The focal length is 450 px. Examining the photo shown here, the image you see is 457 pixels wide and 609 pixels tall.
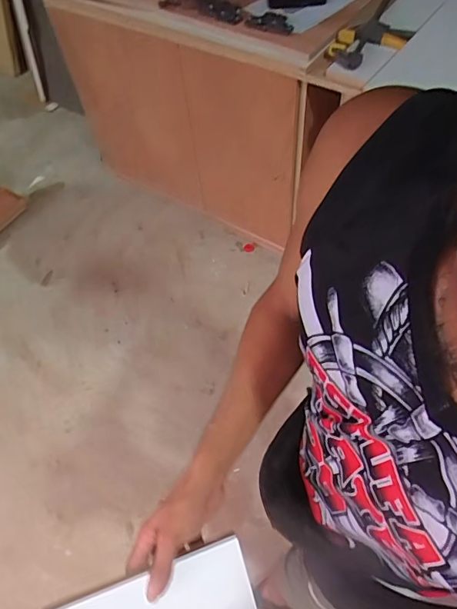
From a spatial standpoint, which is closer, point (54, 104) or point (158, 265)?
point (158, 265)

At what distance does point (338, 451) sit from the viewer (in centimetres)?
40.9

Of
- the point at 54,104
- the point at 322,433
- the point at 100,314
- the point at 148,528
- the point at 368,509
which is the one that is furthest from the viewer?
the point at 54,104

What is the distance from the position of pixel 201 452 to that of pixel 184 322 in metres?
1.191

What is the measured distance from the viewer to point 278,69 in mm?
1188

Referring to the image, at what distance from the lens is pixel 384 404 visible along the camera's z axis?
29.9 centimetres

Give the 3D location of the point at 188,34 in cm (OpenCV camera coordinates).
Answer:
(-11.4, -77.9, 129.3)

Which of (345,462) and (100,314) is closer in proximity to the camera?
(345,462)

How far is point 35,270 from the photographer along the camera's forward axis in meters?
1.898

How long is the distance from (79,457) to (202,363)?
0.515 m

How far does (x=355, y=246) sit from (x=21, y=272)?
187.1cm

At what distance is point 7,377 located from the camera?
1.657m

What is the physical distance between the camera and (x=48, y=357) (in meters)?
1.690

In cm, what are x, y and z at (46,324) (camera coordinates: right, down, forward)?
(-73.2, 8.2, 180.5)

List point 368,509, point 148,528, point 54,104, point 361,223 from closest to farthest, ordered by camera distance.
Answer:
1. point 361,223
2. point 368,509
3. point 148,528
4. point 54,104

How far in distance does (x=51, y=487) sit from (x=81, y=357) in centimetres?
45.4

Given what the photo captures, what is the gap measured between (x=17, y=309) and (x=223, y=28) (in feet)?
4.235

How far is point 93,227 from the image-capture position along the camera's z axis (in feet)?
6.409

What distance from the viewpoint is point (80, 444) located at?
59.06 inches

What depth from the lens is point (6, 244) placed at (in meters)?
2.013

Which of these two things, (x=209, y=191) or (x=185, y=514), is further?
(x=209, y=191)

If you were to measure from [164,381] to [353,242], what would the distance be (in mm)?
1382

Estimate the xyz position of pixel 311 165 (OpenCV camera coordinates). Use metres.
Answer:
(0.061, -0.103, 0.333)
